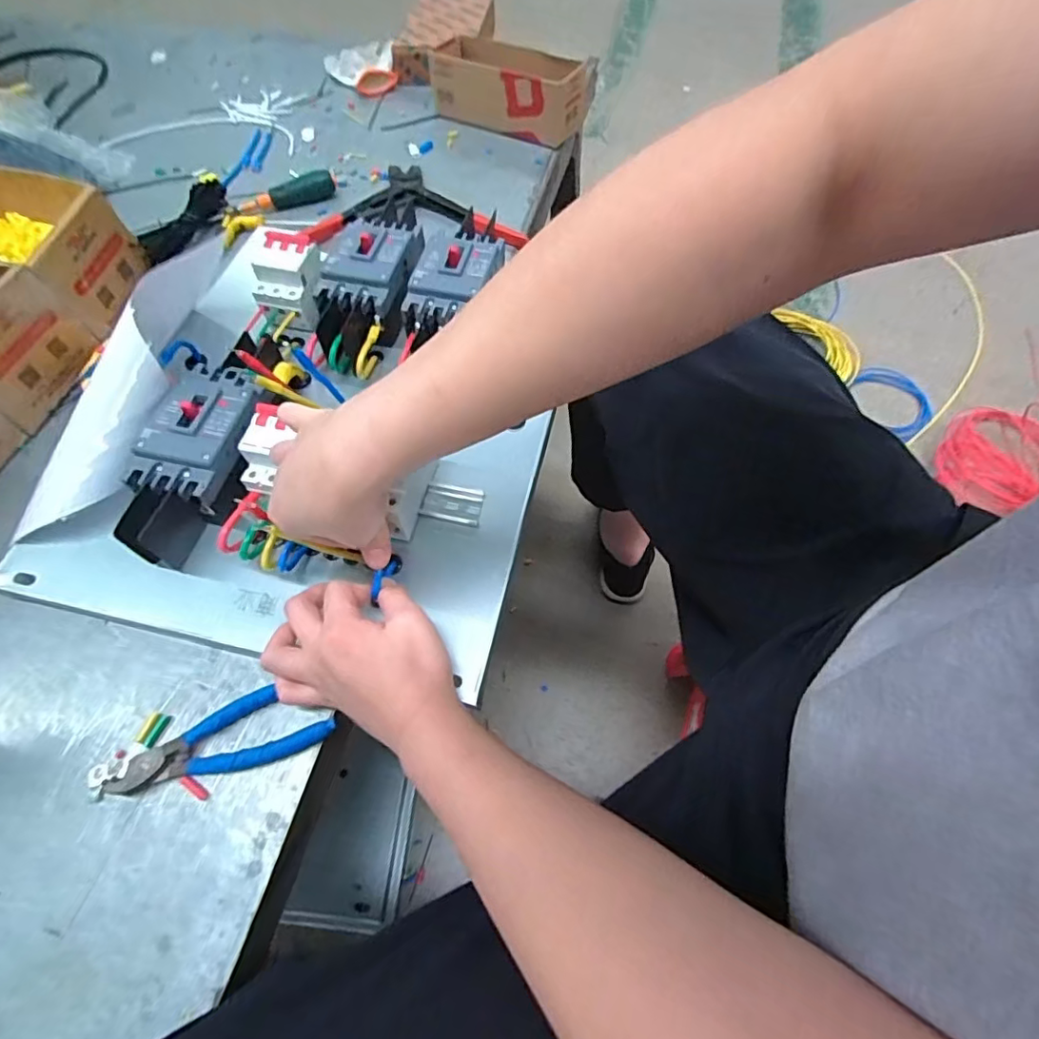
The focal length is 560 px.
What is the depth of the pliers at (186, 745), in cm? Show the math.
Edge pixels: (131, 795), (333, 715)
True size across the line of sight ≈ 16.2 cm
Size in the image = √((333 - 131)² + (795 - 715)²) = 217 px
Depth = focal length · true size / size in the image = 560 · 16.2 / 217 = 41.8 cm
